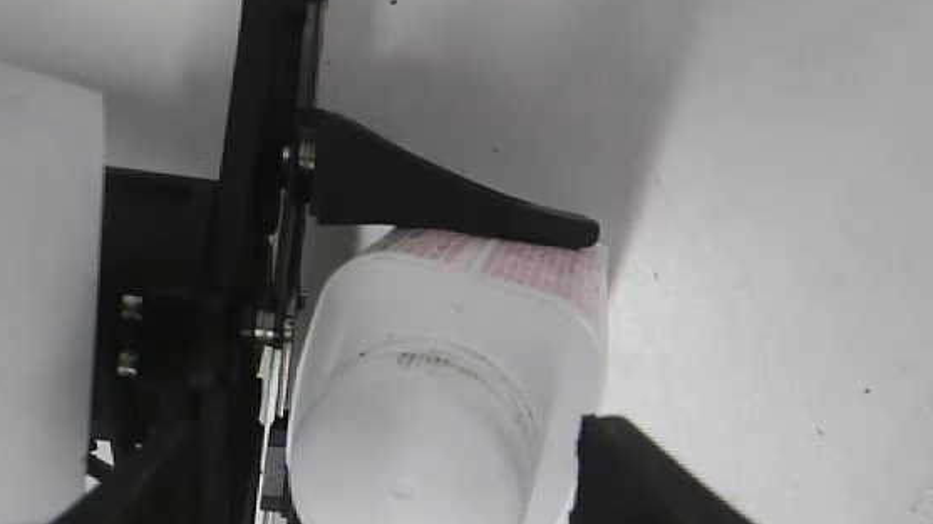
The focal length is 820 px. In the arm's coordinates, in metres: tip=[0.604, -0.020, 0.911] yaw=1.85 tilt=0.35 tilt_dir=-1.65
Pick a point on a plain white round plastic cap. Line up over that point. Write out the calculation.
Plain white round plastic cap: at (409, 469)
Where the gripper would land: (407, 457)
Error right in the picture ≈ 0.000 m
Error up in the picture ≈ -0.002 m
Picture right, in the arm's axes = (cos(yaw), sin(yaw)) = (cos(1.85), sin(1.85)) = (-0.276, 0.961)
Picture up, in the arm's axes = (-sin(yaw), cos(yaw)) = (-0.961, -0.276)
Move = error right · picture right + error up · picture up = 0.000 · (-0.276, 0.961) + (-0.002) · (-0.961, -0.276) = (0.002, 0.001) m
Goal = tip + move = (0.604, -0.020) + (0.002, 0.001) = (0.606, -0.019) m
Length of the move = √(0.002² + 0.001²) = 0.002 m
Lined up to begin with (within 0.02 m)? 0.002 < 0.02, so yes
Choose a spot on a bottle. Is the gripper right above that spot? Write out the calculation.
Bottle: at (451, 374)
Where the gripper would land: (407, 457)
Error right in the picture ≈ 0.006 m
Error up in the picture ≈ 0.012 m
Picture right, in the arm's axes = (cos(yaw), sin(yaw)) = (cos(1.85), sin(1.85)) = (-0.276, 0.961)
Picture up, in the arm's axes = (-sin(yaw), cos(yaw)) = (-0.961, -0.276)
Move = error right · picture right + error up · picture up = 0.006 · (-0.276, 0.961) + 0.012 · (-0.961, -0.276) = (-0.013, 0.002) m
Goal = tip + move = (0.604, -0.020) + (-0.013, 0.002) = (0.591, -0.018) m
Length of the move = √((-0.013)² + 0.002²) = 0.013 m
Lined up (within 0.02 m)? 0.013 < 0.02, so yes
